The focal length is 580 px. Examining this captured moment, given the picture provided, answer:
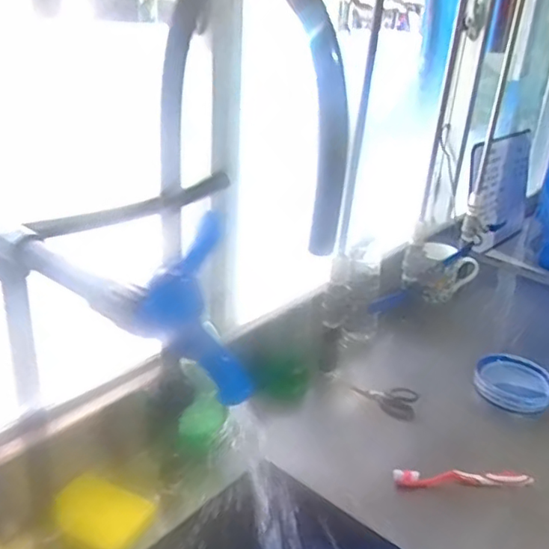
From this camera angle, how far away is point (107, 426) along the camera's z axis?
0.662 m

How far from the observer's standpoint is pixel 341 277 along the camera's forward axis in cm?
83.9

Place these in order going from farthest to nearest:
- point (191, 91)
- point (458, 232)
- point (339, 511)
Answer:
point (458, 232)
point (191, 91)
point (339, 511)

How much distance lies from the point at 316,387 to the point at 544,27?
118.8cm

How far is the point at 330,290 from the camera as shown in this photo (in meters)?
0.839

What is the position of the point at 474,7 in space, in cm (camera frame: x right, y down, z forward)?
(40.7, -54.2, 117.6)

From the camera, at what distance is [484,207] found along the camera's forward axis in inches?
56.90

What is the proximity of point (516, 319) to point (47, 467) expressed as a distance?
1011 mm

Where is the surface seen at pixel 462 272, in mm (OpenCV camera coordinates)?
(385, -4, 1169)

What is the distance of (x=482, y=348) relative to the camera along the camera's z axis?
1.280m

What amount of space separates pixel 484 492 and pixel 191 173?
1.834ft

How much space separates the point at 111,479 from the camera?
2.154 feet

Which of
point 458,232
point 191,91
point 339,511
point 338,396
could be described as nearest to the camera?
point 339,511

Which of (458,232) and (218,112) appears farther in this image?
(458,232)

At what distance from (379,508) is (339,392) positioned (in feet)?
0.724

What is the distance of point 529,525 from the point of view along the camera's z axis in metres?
0.663

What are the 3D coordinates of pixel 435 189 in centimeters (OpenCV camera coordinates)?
(36.0, -18.9, 128.4)

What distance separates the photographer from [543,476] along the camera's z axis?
73.1 centimetres

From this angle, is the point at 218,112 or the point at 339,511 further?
the point at 218,112

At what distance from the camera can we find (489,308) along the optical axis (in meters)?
1.308

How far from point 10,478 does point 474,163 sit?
1144 millimetres

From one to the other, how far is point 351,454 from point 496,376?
0.262 meters
